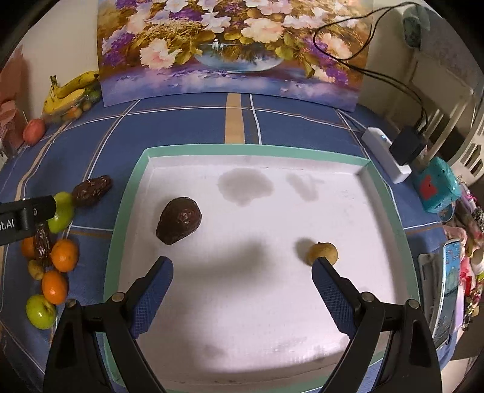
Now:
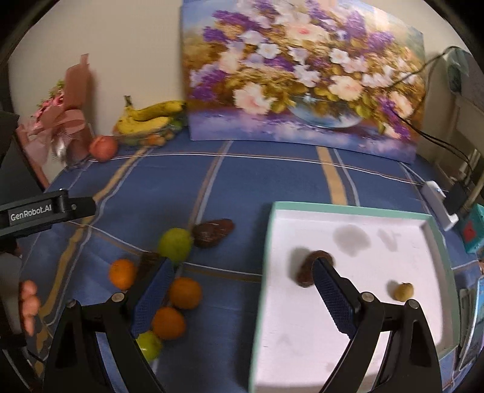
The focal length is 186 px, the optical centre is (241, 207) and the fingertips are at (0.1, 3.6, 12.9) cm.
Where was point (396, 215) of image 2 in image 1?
[316, 157]
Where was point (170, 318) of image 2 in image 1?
[54, 282]
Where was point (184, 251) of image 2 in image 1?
[66, 213]
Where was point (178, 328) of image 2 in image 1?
[62, 291]
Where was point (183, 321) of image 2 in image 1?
[66, 284]
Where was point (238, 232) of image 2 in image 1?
[115, 188]
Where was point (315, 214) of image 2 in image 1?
[196, 158]
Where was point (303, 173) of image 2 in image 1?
[202, 119]
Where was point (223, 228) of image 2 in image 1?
[98, 185]
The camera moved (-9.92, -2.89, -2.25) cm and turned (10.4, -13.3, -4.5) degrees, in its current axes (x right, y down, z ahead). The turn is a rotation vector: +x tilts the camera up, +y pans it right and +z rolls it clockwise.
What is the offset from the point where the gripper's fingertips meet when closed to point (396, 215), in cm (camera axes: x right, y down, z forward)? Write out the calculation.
Same point in image 1: (316, 157)
Lens distortion: too large to triangulate
Depth by eye ≈ 21.0 cm
Right of the camera ≈ 23.8 cm
Down from the camera ≈ 1.3 cm
Offset = (right, down, depth) - fingertips = (23.8, 1.3, 21.0) - (0.1, 3.6, 12.9) = (23.7, -2.3, 8.1) cm
If I closed now, would that point be between the fingertips? no
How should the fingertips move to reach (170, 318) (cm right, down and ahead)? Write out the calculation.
Same point in image 1: (54, 282)
Lens distortion: too large to triangulate
Depth by eye ≈ 14.6 cm
Right of the camera ≈ -6.8 cm
Down from the camera ≈ 10.7 cm
Offset = (right, down, depth) - fingertips = (-6.8, 10.7, 14.6) - (0.1, 3.6, 12.9) = (-6.9, 7.1, 1.7) cm
If I closed now, would that point be between the fingertips? no
